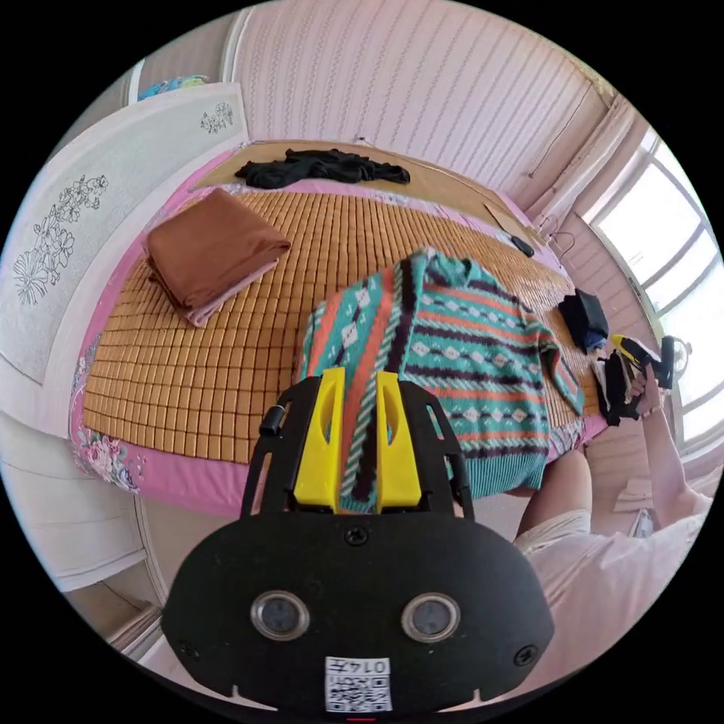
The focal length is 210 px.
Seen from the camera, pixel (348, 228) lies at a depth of 0.562 meters.
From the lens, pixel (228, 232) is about 0.350 meters away.
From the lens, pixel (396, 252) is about 0.566 meters away.
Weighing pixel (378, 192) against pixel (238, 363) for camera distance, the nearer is pixel (238, 363).
